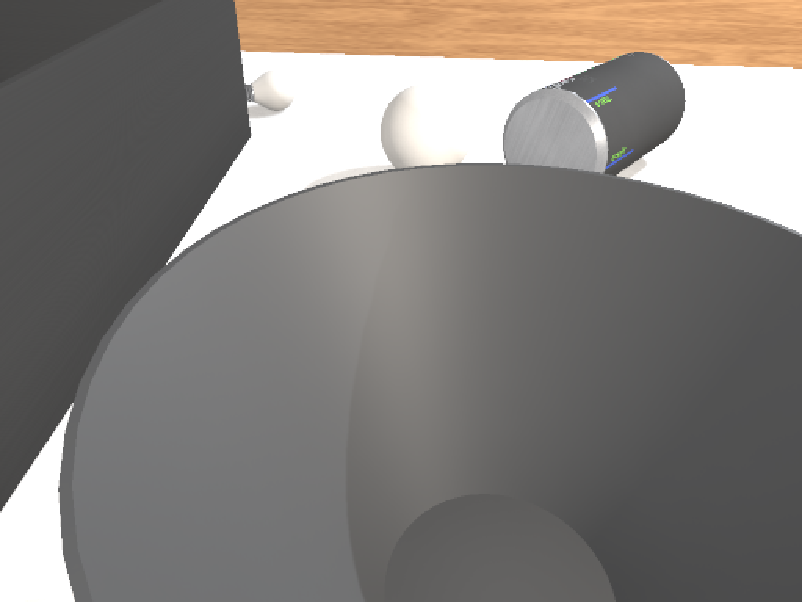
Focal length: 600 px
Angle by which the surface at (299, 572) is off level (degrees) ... 59
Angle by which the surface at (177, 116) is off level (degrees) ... 90
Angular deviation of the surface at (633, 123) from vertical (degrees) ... 24
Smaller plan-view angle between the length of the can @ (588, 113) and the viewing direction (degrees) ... 40
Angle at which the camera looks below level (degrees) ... 36
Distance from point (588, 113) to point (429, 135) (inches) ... 3.4
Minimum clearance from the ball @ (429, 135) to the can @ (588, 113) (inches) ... 0.7
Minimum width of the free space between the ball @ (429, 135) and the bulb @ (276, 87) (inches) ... 4.8
